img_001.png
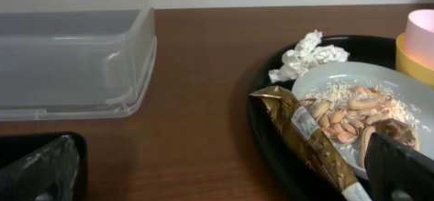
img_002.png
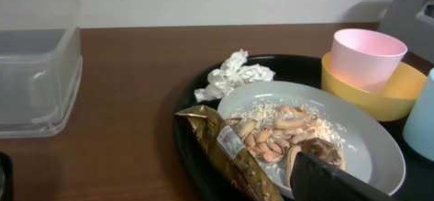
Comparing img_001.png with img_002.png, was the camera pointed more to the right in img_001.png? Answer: No
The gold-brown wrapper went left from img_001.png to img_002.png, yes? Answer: Yes
